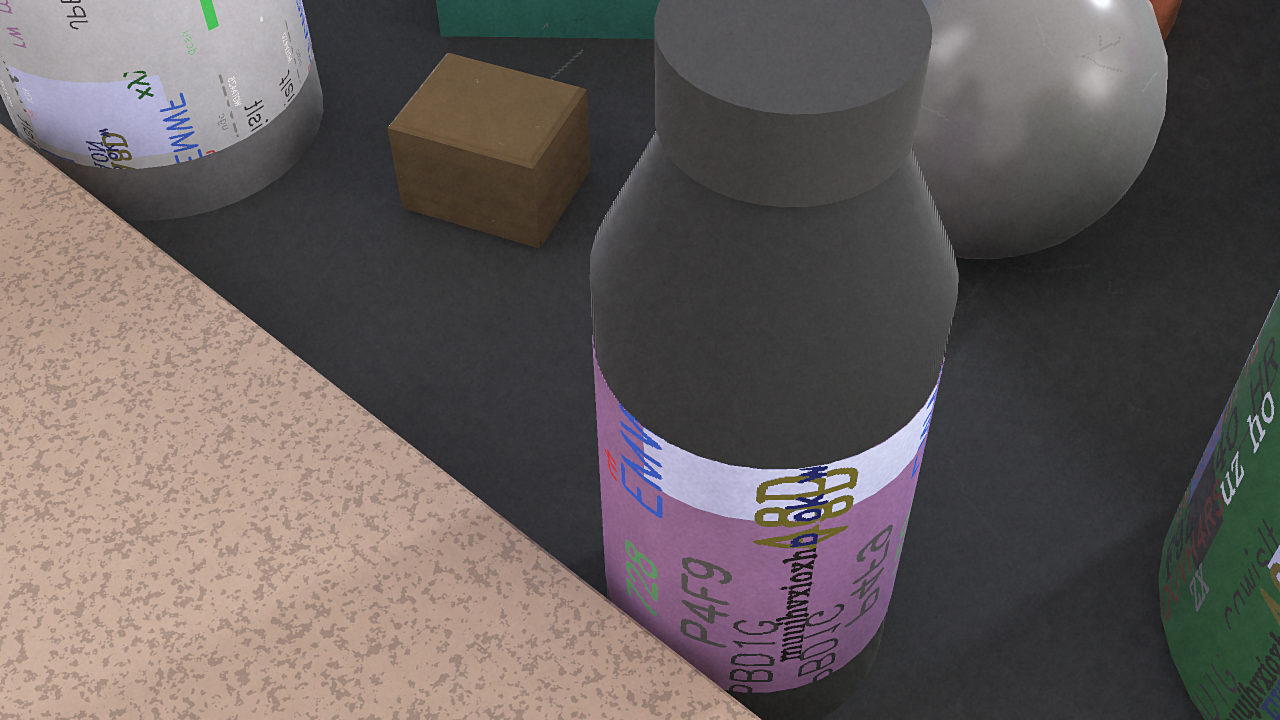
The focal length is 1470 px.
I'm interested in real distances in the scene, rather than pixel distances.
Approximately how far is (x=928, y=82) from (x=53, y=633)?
17.1cm

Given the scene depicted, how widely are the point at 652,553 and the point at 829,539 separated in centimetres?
2.6

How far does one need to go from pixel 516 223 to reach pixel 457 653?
0.373 ft

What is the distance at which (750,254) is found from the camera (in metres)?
0.17

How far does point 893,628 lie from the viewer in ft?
0.82

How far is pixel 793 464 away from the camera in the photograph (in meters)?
0.18

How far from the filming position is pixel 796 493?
18.6 centimetres

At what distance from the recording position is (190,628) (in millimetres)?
220

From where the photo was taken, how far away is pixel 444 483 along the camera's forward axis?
0.776ft

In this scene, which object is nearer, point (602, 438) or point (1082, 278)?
point (602, 438)

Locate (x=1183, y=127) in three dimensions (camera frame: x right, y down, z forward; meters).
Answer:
(0.123, -0.052, 0.332)

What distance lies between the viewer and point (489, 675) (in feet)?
0.70

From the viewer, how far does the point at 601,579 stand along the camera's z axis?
257 mm

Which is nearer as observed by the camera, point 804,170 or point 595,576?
point 804,170

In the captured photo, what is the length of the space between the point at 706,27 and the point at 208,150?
177mm

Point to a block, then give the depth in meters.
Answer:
[491,149], 0.293 meters

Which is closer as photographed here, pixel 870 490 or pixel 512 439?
pixel 870 490

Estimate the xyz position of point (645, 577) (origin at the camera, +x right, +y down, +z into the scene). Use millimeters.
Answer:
(1, 32, 214)
